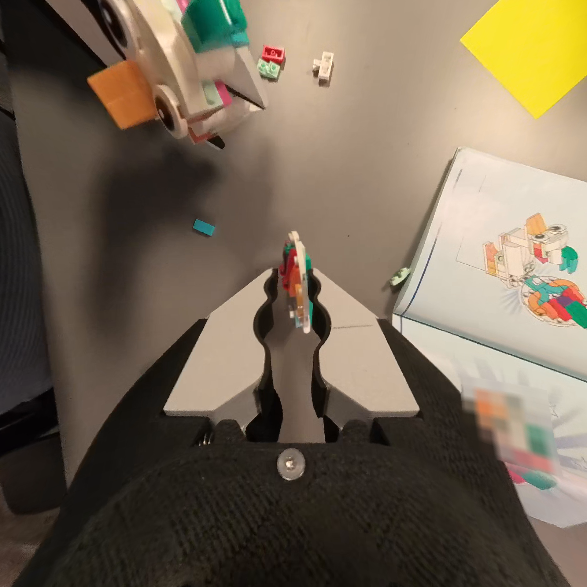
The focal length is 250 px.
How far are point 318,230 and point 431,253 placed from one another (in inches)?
3.26

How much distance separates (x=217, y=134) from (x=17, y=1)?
237 mm

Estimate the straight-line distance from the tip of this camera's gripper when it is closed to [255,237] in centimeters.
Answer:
6.3

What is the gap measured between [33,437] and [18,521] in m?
1.447

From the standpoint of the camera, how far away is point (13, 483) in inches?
12.87

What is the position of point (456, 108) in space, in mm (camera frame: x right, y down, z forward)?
(117, -132, 176)

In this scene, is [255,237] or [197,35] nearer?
[197,35]

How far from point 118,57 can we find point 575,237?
30.6cm

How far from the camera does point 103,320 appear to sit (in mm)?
218

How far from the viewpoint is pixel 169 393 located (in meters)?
0.068

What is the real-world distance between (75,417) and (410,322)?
30.7 cm

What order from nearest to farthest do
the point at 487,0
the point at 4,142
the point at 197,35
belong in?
1. the point at 197,35
2. the point at 487,0
3. the point at 4,142

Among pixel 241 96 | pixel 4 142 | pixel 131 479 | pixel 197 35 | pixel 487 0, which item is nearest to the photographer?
pixel 131 479

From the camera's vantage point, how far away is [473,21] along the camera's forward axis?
0.560 feet

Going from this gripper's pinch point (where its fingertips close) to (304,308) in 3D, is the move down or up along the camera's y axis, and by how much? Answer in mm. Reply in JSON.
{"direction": "down", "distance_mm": 22}

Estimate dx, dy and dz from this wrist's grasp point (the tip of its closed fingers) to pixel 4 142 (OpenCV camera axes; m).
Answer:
(-0.246, -0.115, 0.056)

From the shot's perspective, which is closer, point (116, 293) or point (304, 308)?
point (304, 308)

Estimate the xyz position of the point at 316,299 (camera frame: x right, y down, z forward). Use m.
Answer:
(0.010, 0.002, 0.106)

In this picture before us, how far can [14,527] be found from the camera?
3.711ft

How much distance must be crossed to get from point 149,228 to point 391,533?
0.236 m

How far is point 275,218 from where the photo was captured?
7.69 inches

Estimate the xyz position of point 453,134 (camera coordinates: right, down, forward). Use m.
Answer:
(0.115, -0.114, 0.177)

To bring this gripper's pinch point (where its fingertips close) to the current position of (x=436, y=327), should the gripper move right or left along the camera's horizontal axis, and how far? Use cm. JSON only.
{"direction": "right", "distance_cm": 10.7}

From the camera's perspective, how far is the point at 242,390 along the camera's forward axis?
2.70 inches

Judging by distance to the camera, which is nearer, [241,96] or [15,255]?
[241,96]

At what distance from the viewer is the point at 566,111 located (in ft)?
0.551

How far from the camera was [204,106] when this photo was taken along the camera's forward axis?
8.8cm
